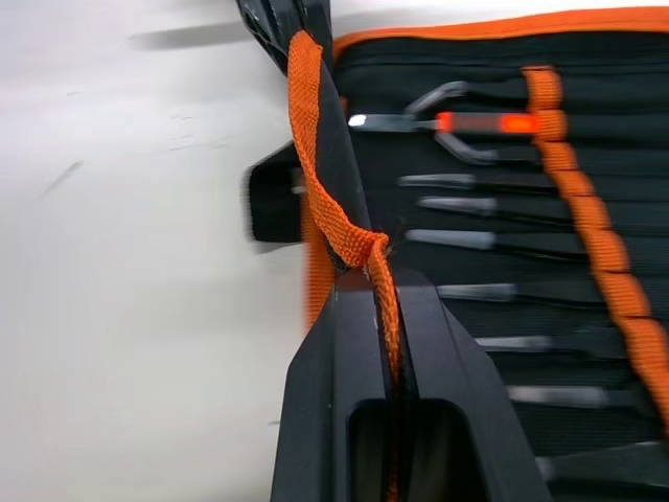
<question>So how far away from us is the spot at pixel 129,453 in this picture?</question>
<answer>The distance from the camera to the spot at pixel 129,453 is 10.1 centimetres.</answer>
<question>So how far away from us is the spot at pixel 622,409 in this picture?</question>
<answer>The distance from the camera to the spot at pixel 622,409 is 11.6 centimetres.</answer>
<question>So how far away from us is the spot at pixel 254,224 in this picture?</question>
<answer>The distance from the camera to the spot at pixel 254,224 is 13.9 centimetres.</answer>
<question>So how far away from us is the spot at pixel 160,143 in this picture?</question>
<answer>The distance from the camera to the spot at pixel 160,143 is 15.7 centimetres.</answer>
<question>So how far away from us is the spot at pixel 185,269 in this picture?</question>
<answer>The distance from the camera to the spot at pixel 185,269 is 12.9 centimetres.</answer>
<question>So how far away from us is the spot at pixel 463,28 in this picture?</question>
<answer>The distance from the camera to the spot at pixel 463,28 is 19.1 centimetres.</answer>
